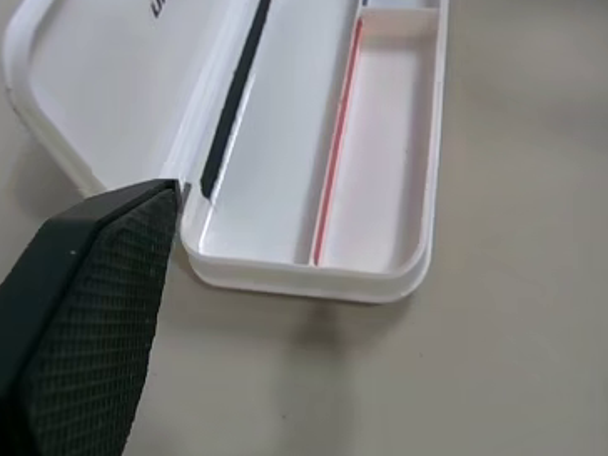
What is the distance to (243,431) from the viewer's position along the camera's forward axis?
0.686 feet

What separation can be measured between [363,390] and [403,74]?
133 millimetres

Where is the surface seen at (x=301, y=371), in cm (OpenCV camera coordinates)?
(0.0, 4.6, 21.8)

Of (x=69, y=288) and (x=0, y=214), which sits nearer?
(x=69, y=288)

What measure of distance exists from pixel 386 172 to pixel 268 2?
116mm

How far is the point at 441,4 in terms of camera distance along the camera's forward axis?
0.936 ft

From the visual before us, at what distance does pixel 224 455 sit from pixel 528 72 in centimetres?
19.3

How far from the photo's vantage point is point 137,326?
8.9 centimetres

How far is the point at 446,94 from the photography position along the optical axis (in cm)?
27.1

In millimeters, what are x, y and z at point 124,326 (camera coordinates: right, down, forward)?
(-22, 12, 83)

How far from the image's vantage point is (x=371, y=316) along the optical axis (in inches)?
8.87

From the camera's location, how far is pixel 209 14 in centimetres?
27.1

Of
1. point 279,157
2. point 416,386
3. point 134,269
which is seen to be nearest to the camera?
point 134,269

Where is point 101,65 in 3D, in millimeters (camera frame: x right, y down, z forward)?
(-62, -50, 202)

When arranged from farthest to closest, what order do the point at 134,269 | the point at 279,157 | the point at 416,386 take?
the point at 279,157, the point at 416,386, the point at 134,269

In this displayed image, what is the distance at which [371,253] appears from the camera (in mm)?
233

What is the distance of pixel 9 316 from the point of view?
0.067 m

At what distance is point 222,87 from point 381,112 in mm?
65

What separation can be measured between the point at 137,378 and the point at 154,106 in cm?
16.0

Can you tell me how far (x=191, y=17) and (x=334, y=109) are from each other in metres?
0.068

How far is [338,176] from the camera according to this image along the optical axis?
251mm

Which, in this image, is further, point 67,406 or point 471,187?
point 471,187
